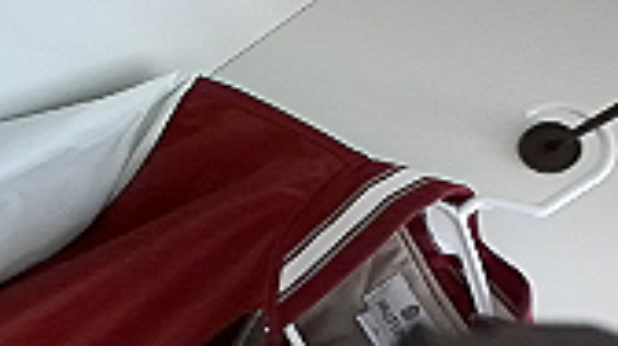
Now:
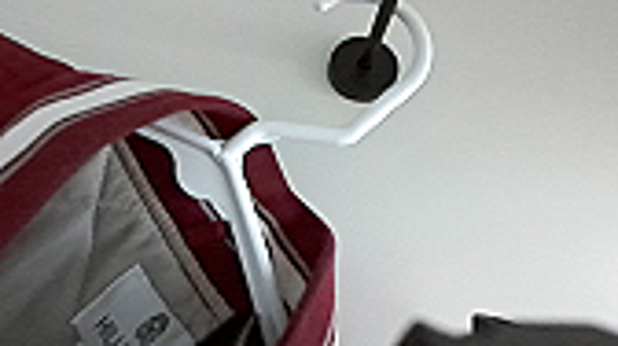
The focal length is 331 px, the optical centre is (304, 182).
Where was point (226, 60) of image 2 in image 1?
[441, 141]
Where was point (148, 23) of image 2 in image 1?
[384, 112]
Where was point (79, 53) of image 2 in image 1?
[340, 135]
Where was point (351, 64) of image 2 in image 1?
[539, 144]
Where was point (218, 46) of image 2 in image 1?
[435, 129]
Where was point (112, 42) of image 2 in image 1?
[361, 127]
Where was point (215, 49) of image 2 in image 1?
[432, 132]
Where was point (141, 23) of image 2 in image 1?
[379, 112]
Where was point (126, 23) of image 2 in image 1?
[369, 113]
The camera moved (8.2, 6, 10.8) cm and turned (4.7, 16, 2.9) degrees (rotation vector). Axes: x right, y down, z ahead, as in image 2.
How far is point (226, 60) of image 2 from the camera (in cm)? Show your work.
Match in image 1: (441, 141)
Lens distortion: small
Corrected for the turn = (441, 141) rotated by (-4.7, -16, -2.9) degrees = (340, 166)
Disparity in x = 340 - 226 = 114 px
Pixels from centre = 340 - 304 = 36 px
Depth = (focal length * move right - pixels from centre * move ahead) / disparity = (331 * 8.2 - 36 * 10.8) / 114 = (2714.2 - 388.8) / 114 = 2325.4 / 114 = 20.4 cm
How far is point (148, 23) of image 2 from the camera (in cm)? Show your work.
Match in image 1: (384, 112)
Lens distortion: small
Corrected for the turn = (384, 112) rotated by (-4.7, -16, -2.9) degrees = (287, 140)
Disparity in x = 287 - 148 = 139 px
Pixels from centre = 287 - 304 = -17 px
Depth = (focal length * move right - pixels from centre * move ahead) / disparity = (331 * 8.2 - (-17) * 10.8) / 139 = (2714.2 - (-183.6)) / 139 = 2897.8 / 139 = 20.8 cm
